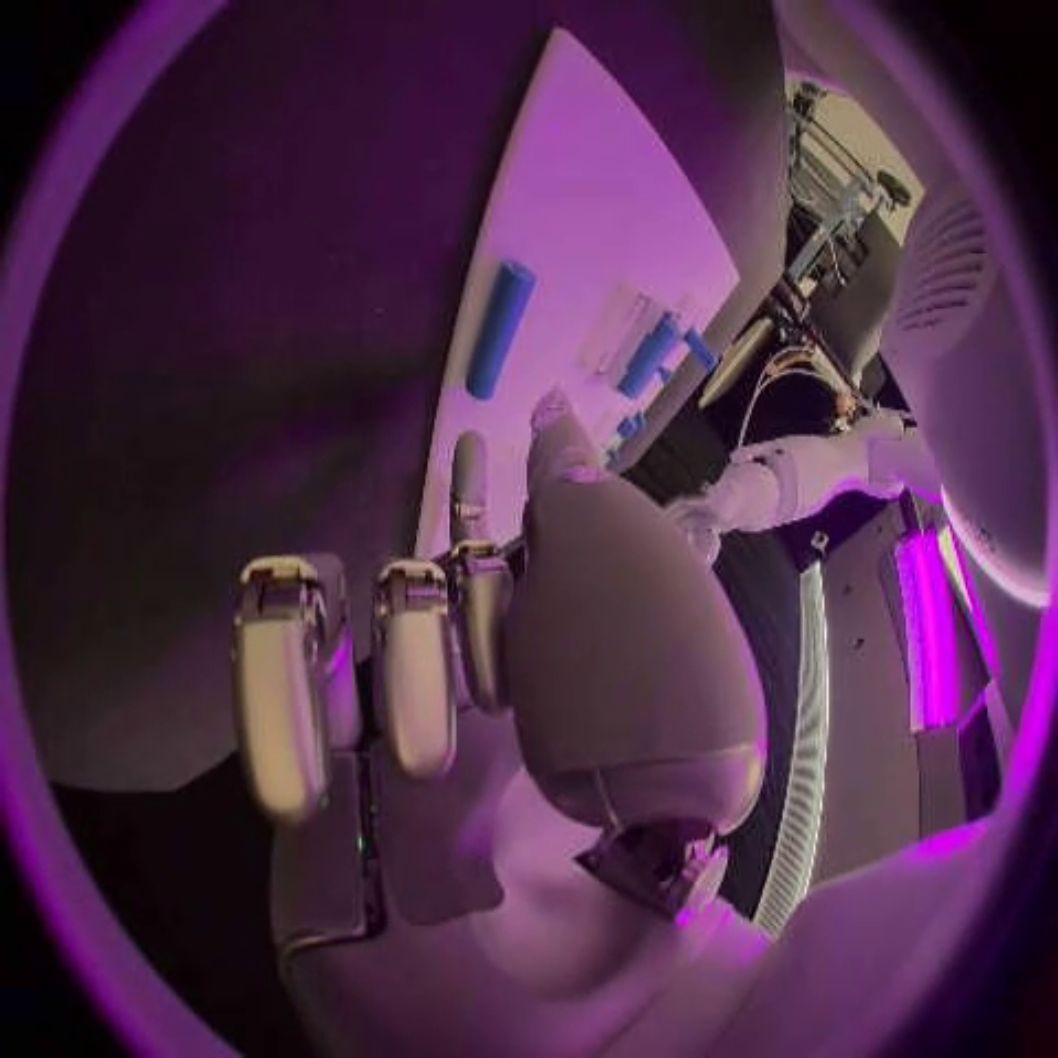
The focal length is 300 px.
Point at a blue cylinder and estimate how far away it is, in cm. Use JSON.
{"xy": [512, 287], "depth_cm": 9.7}
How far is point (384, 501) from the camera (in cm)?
16.5
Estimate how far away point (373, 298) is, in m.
0.083
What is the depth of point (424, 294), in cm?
9.5
